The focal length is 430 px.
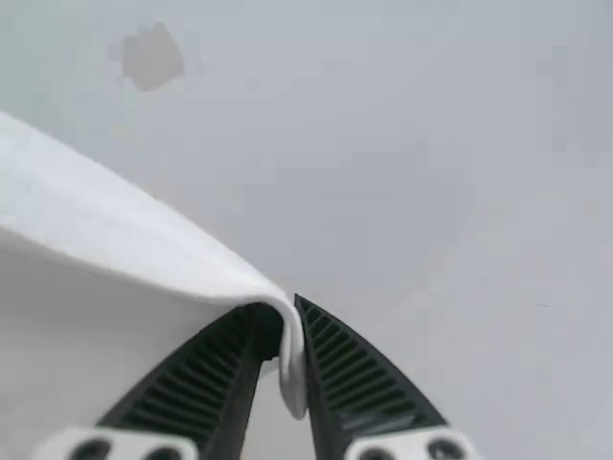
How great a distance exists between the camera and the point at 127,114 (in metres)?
0.353

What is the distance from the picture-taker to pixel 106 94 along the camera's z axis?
0.355 metres

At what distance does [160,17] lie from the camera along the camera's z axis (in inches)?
13.48

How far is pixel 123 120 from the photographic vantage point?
354 millimetres

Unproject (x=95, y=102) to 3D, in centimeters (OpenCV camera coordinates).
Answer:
(-18.2, -10.6, 35.8)

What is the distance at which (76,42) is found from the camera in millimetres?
356

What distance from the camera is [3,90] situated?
1.214 ft

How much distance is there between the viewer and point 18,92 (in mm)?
369

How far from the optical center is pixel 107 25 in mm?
349

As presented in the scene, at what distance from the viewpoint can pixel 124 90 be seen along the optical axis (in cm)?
35.2
